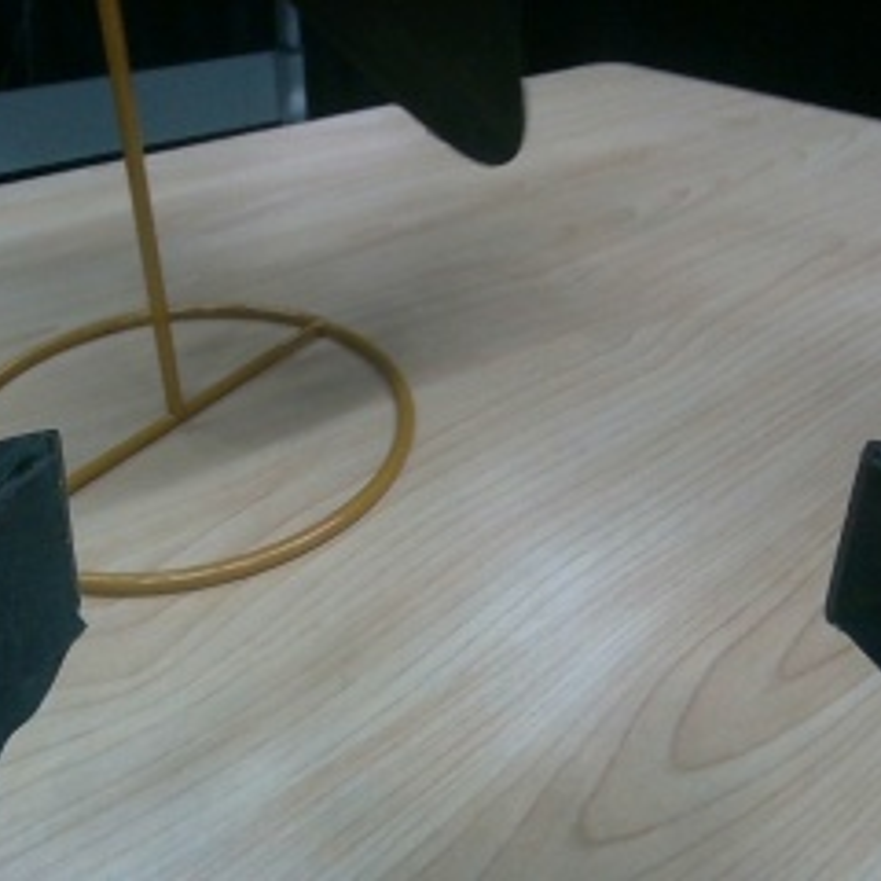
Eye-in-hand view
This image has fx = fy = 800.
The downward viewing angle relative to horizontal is 37°.
